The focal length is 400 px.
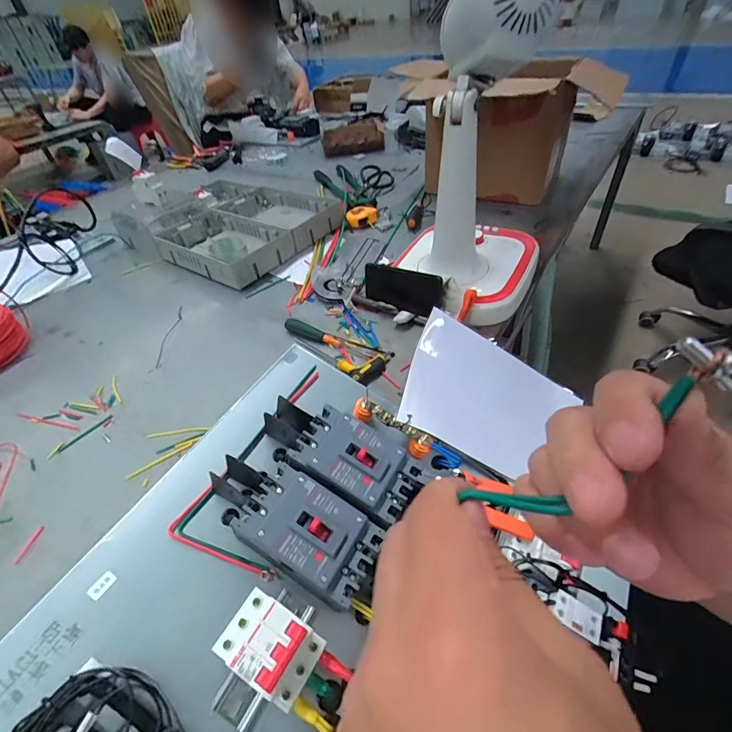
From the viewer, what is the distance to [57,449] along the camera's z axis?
0.582m

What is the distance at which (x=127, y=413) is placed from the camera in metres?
0.621

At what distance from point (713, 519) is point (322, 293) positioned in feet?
2.277

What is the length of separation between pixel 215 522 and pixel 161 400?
0.959 ft

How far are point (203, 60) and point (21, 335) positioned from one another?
137.7cm

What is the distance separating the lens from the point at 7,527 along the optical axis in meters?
0.503

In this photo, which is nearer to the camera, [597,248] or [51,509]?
[51,509]

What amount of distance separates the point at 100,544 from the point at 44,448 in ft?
0.971

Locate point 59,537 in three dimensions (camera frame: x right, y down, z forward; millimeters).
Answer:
(-373, 209, 488)

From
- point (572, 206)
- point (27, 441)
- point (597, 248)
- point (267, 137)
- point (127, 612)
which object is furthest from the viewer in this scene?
point (597, 248)

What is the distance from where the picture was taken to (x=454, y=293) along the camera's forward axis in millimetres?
670

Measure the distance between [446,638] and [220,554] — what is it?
364 mm

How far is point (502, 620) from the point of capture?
0.105 metres

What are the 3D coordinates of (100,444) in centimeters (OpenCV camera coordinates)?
(-38.5, 11.4, 58.1)

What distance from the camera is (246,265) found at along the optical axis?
0.826 m

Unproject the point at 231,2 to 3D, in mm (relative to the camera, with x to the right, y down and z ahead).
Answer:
(-451, -1223, 1349)

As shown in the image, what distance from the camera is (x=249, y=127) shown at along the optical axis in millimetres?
1615

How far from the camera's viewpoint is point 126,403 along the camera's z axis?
63.8cm

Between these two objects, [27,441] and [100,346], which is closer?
[27,441]

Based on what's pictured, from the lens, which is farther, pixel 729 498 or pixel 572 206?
pixel 572 206

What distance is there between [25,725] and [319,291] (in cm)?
66.1

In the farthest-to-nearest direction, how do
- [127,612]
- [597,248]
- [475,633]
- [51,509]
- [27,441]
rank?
[597,248] → [27,441] → [51,509] → [127,612] → [475,633]

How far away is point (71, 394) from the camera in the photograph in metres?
0.666
